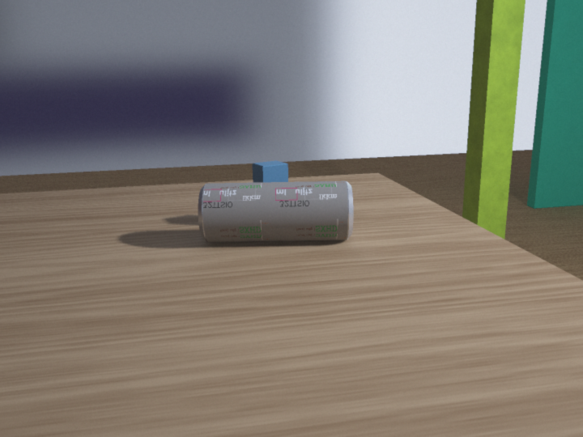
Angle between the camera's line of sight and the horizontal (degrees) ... 15
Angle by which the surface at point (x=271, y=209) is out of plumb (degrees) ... 19
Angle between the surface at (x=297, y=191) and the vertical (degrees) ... 56
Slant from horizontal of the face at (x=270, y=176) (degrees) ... 90
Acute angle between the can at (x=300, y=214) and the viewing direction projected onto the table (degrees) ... 89
